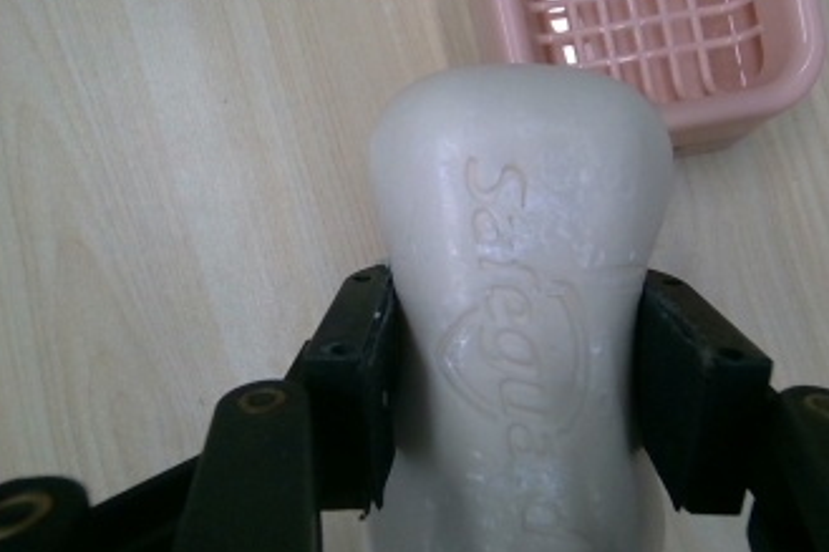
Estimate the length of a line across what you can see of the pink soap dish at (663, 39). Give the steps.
Physical span ~ 8.7 cm
Opposite edges: (492, 57), (822, 57)
Apparent span = 822 - 492 = 330 px
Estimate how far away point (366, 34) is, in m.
0.174
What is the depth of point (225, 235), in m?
0.171
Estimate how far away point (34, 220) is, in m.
0.169
